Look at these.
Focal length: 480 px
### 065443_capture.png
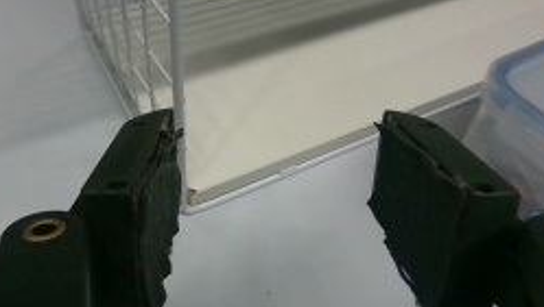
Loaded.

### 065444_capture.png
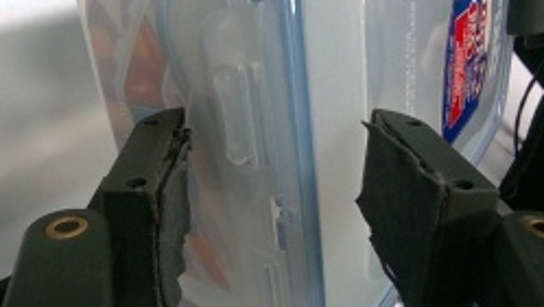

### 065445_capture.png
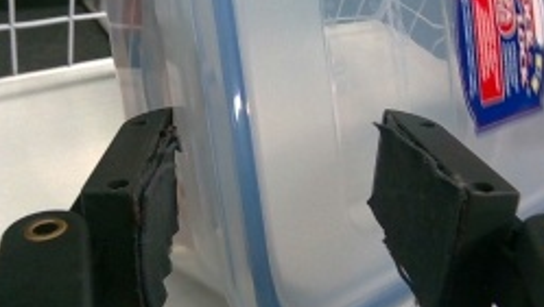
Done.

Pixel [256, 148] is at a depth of 93 millimetres.
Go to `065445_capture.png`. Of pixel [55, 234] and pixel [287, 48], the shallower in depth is pixel [55, 234].
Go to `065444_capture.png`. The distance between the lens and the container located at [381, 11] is 125 millimetres.
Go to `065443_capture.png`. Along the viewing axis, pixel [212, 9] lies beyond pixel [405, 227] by 207 millimetres.
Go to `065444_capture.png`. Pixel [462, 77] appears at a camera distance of 205 millimetres.
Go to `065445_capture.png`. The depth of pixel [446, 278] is 77 millimetres.
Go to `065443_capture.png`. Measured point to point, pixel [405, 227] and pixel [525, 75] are 147 millimetres apart.
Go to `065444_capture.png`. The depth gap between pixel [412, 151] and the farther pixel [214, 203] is 26 millimetres.
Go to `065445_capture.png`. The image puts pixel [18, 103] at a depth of 183 millimetres.
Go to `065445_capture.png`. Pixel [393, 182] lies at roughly 91 millimetres from the camera.
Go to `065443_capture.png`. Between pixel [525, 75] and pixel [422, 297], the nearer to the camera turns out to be pixel [422, 297].
